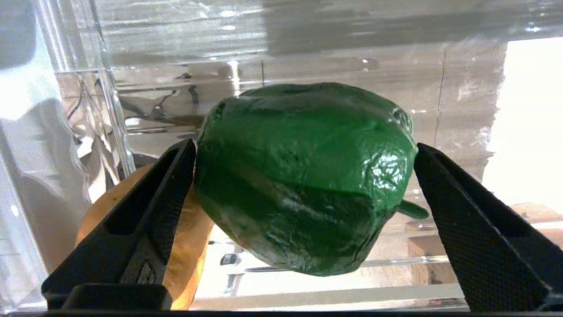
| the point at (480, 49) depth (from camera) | 19.2 centimeters |
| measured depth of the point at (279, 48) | 19.8 centimeters |
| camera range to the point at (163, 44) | 20.0 centimeters |
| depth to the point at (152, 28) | 19.6 centimeters |
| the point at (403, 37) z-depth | 19.3 centimeters |
